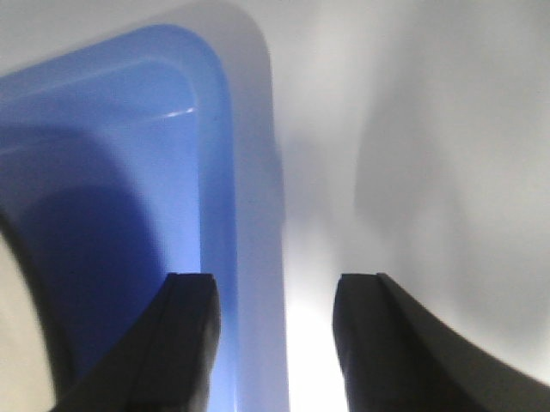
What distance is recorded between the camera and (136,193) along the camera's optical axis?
20.0 centimetres

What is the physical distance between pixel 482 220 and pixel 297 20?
108mm

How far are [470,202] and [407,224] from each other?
0.074ft

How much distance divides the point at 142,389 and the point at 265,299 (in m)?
0.082

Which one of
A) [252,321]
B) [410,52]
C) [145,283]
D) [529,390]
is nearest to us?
[529,390]

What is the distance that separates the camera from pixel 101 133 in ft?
0.684

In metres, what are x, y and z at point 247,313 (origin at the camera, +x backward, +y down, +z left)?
(-0.133, 0.038, 0.008)

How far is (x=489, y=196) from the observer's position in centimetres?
14.8

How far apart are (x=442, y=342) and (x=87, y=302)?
6.85 inches

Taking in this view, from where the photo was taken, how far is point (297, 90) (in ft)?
0.577

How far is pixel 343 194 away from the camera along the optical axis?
0.168 m

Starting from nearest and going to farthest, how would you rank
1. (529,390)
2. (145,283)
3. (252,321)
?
1. (529,390)
2. (252,321)
3. (145,283)

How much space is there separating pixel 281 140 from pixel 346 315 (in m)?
0.096

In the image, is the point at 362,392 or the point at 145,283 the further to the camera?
the point at 145,283

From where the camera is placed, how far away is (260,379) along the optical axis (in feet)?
0.469

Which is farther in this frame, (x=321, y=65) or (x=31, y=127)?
(x=31, y=127)

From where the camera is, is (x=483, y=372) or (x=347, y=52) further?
(x=347, y=52)

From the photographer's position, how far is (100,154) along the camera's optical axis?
210mm

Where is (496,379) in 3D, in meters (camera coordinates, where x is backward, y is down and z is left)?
(-0.065, 0.029, -0.034)

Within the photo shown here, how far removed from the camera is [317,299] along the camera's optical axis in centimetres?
16.8

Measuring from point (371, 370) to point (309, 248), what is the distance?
9.6 cm

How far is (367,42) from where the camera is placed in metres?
0.170

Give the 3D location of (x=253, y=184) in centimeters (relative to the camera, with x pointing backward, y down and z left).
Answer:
(-16.5, -0.3, 0.8)
